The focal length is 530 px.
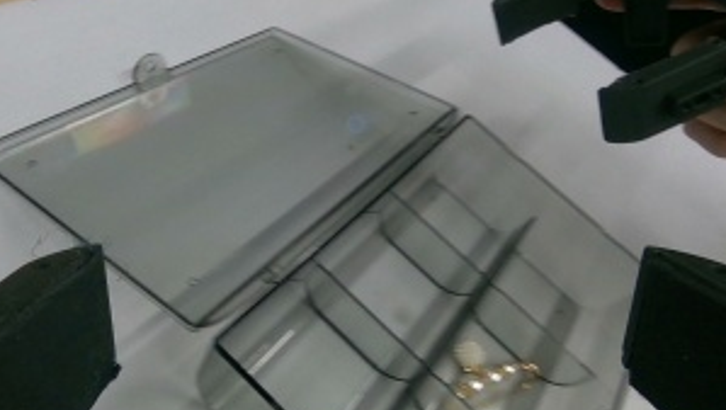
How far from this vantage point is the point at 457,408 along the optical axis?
0.729 feet

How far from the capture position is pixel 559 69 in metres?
0.448

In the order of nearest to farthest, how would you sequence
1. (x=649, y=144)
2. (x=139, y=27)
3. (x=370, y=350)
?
(x=370, y=350) → (x=139, y=27) → (x=649, y=144)

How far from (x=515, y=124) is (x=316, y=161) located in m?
0.166

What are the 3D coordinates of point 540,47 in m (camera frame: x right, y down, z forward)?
(0.146, -0.131, 0.457)

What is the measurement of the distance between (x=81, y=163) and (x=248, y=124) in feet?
0.275

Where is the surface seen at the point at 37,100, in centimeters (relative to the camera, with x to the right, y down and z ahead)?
(-14.2, -4.6, 22.1)

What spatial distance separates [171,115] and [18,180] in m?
0.075

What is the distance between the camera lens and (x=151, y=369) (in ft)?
0.584

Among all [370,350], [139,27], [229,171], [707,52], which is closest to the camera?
[707,52]

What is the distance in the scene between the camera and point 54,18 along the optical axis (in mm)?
252

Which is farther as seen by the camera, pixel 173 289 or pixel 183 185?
pixel 183 185

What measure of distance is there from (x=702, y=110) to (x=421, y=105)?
172 millimetres

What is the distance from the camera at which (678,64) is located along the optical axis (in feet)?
0.596

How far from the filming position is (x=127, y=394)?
17.0 cm

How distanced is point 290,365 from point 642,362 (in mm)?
142

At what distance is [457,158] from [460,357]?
106 mm

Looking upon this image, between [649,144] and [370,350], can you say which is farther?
[649,144]

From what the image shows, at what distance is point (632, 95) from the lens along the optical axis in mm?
182

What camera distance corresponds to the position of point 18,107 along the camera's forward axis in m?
0.215

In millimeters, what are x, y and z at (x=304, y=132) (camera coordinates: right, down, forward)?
(-32, -38, 280)

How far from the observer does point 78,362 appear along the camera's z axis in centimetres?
7.0

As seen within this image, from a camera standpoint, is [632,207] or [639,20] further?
[632,207]
